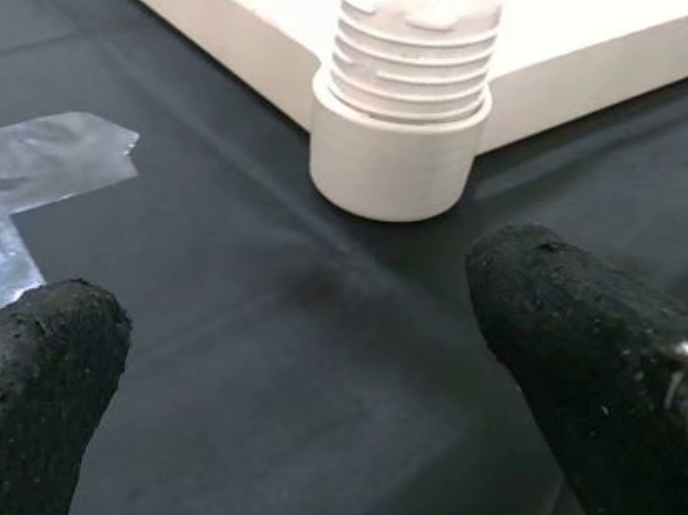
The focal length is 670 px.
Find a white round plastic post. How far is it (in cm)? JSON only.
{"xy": [403, 99], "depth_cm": 19.8}
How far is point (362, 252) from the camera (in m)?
0.221
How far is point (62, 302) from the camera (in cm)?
8.7
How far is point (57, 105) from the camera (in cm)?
28.4
